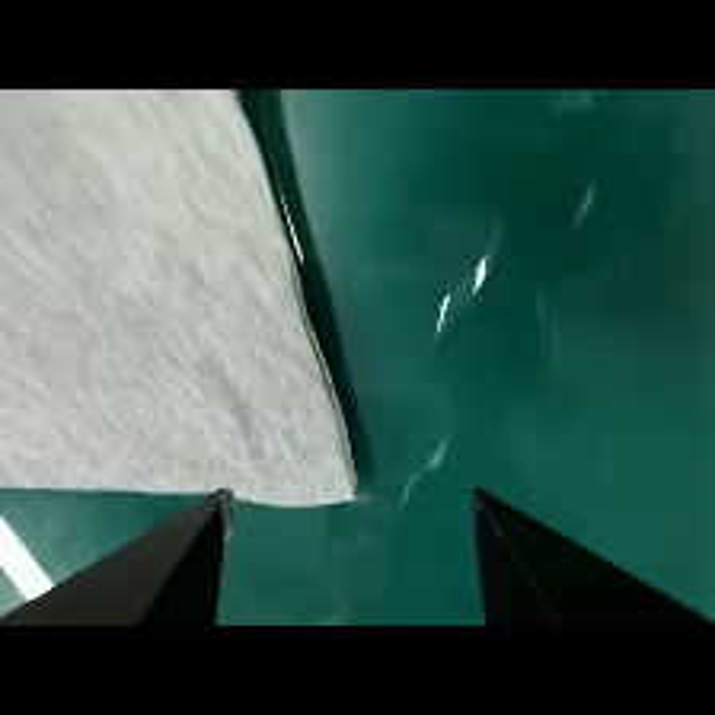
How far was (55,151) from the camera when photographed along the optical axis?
193mm

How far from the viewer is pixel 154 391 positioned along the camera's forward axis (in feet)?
0.778

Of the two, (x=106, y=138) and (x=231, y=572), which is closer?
(x=106, y=138)

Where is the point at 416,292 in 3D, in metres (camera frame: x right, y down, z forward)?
(0.029, -0.029, 0.202)

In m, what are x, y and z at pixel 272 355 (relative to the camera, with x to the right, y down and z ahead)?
(-0.011, -0.013, 0.222)

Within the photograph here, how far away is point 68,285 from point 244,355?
0.056 meters

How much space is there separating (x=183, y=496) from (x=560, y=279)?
0.153m

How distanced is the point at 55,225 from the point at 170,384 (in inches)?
2.34

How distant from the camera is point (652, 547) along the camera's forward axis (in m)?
0.244

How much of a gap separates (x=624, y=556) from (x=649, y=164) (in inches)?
5.33

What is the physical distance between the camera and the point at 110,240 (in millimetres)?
206

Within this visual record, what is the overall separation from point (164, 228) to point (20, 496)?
14.1 centimetres

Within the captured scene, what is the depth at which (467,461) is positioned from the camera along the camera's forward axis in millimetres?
236

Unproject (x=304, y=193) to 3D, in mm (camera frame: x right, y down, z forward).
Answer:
(-1, -53, 190)

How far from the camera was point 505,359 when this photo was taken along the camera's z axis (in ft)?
0.691

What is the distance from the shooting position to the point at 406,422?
23.1 cm

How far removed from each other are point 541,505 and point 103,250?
0.522 feet

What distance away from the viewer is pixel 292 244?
0.201 m

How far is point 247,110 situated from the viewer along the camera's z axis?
7.05 inches

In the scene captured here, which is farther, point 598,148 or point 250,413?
point 250,413

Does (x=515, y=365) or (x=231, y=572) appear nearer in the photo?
(x=515, y=365)
